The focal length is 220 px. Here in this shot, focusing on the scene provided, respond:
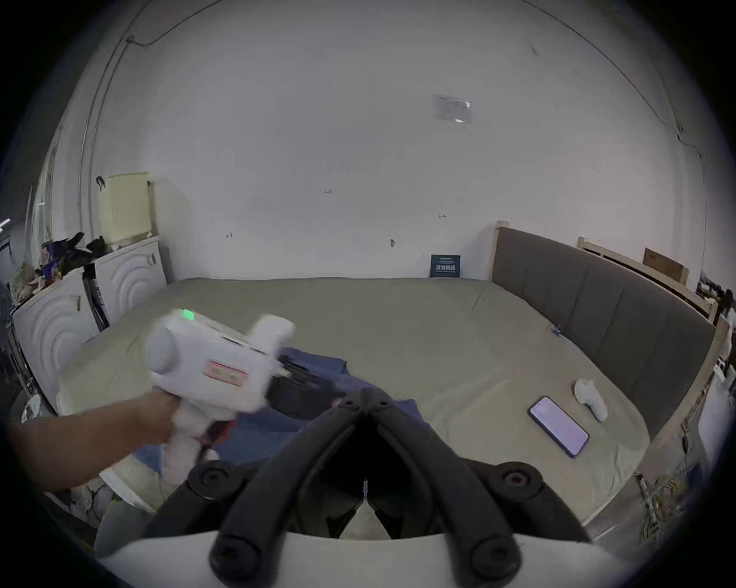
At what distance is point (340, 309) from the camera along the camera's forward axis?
2.683 feet

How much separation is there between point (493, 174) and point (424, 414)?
48.47 inches

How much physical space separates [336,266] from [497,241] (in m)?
0.912

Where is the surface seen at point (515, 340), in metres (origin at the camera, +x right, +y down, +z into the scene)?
(0.449, 0.143, 0.561)

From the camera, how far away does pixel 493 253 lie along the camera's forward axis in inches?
43.31

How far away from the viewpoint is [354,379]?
47.6 centimetres

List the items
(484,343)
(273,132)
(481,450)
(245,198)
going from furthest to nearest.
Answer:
(245,198)
(273,132)
(484,343)
(481,450)

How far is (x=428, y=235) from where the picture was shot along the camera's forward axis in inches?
44.59

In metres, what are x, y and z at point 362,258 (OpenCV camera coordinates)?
(-0.029, -0.196, 1.183)

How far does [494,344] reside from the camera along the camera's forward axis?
0.565 m

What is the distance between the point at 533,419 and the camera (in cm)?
32.3

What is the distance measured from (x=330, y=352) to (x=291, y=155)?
1033 millimetres

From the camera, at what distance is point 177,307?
2.565 feet

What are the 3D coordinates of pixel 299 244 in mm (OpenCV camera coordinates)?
(-383, -275, 1158)

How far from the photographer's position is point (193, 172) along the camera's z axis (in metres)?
0.969

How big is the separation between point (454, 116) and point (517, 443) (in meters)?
1.379

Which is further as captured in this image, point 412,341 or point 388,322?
point 388,322

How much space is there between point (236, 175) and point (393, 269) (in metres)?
1.075

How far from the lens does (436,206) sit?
1071mm

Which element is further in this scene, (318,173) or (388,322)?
(318,173)

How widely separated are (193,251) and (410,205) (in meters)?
1.428

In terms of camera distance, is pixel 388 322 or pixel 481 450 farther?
pixel 388 322

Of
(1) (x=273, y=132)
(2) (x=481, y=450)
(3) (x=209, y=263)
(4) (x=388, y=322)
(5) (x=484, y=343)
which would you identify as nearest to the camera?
(2) (x=481, y=450)
